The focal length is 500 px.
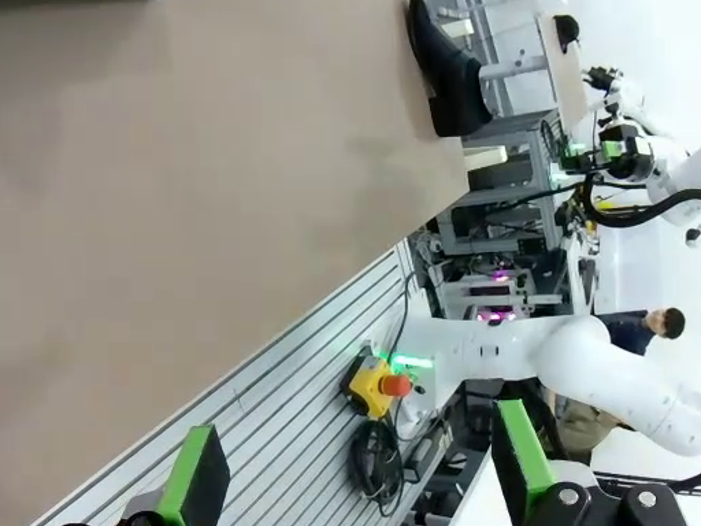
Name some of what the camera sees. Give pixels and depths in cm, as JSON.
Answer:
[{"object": "shoe", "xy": [447, 66], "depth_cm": 79.7}]

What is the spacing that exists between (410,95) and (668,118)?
3444mm

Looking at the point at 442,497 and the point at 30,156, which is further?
the point at 442,497

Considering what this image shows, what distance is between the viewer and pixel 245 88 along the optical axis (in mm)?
485

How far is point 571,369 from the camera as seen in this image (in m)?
0.718

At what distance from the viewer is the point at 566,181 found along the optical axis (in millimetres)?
2411

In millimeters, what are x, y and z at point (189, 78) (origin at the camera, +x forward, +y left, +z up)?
(426, 149, 172)

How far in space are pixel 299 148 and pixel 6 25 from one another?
342mm

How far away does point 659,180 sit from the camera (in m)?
0.799

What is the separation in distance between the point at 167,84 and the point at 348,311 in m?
0.531

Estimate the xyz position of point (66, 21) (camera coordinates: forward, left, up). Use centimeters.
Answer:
(31.8, 22.4, 19.4)

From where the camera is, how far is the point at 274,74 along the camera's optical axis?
1.715 ft

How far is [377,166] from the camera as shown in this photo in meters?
0.692

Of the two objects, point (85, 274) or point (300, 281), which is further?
point (300, 281)

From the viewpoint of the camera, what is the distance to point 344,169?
0.624 meters

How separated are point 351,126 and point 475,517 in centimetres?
92.0

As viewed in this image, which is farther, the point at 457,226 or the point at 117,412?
the point at 457,226

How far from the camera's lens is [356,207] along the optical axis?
64.4cm
